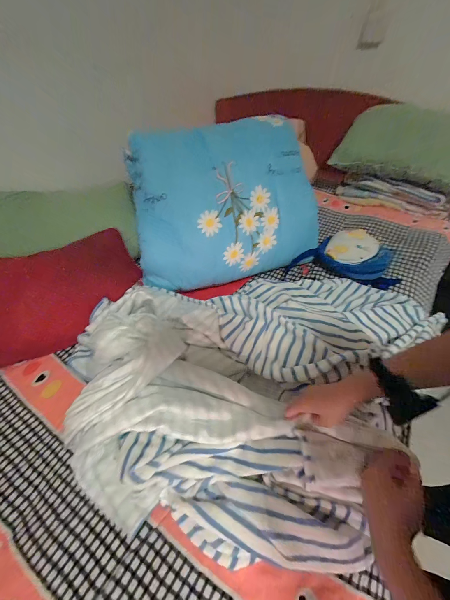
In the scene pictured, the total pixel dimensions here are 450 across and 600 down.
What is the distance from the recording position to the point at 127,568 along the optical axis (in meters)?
0.43

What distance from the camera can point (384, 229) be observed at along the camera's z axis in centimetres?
104.1

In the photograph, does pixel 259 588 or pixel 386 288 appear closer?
pixel 259 588

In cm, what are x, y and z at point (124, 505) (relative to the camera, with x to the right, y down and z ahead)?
(-21.0, 42.7, 47.9)

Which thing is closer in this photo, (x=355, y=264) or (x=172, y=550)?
(x=172, y=550)

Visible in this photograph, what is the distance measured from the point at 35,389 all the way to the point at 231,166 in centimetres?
87.6

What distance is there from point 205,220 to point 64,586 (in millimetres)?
844

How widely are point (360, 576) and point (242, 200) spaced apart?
88.5cm

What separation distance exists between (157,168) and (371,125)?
91.5 centimetres

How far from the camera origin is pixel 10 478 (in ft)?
1.76

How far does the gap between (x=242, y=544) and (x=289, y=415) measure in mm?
233

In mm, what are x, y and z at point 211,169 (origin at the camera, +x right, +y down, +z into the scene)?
(-41, -396, 700)

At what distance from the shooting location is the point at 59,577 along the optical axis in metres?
0.43

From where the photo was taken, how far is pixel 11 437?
1.933 feet

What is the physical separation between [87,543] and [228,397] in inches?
15.39

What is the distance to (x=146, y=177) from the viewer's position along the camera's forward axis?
2.274 feet

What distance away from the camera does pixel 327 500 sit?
17.15 inches

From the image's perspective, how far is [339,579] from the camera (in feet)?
1.34

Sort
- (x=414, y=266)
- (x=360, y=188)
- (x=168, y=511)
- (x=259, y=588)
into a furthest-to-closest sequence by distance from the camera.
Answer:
(x=360, y=188) > (x=414, y=266) > (x=168, y=511) > (x=259, y=588)

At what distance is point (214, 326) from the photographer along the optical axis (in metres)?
0.66

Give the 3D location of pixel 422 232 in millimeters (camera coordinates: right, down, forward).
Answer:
(844, -288, 985)

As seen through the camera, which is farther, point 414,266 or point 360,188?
point 360,188

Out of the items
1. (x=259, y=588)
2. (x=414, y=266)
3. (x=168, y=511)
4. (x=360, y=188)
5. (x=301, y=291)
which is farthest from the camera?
(x=360, y=188)
